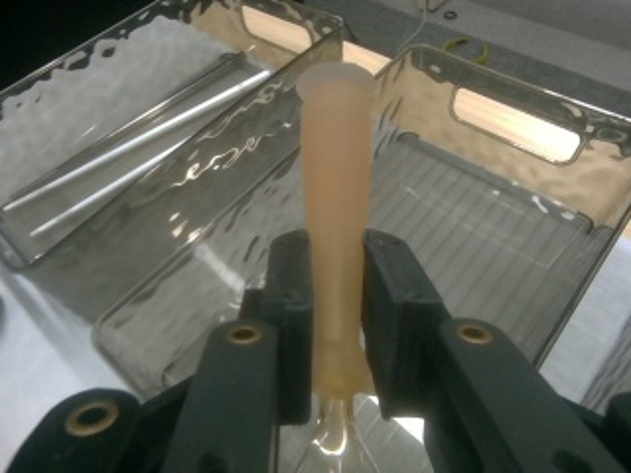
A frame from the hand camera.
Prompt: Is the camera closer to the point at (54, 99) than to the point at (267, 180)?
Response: no

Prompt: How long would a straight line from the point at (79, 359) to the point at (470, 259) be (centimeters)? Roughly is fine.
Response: Measured point to point, the point at (79, 359) and the point at (470, 259) are 25 cm apart.

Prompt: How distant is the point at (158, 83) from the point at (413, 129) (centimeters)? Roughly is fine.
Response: Going straight from the point at (413, 129) to the point at (158, 83) covers 23 cm.

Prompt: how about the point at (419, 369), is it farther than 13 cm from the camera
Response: no

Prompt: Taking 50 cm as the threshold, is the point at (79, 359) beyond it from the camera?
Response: no

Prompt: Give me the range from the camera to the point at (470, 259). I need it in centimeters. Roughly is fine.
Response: The range from the camera to the point at (470, 259) is 28 cm.

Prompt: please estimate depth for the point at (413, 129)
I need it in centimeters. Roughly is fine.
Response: The camera sees the point at (413, 129) at a depth of 34 cm.

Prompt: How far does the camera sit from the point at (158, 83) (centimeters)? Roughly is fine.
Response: The point at (158, 83) sits 38 cm from the camera.

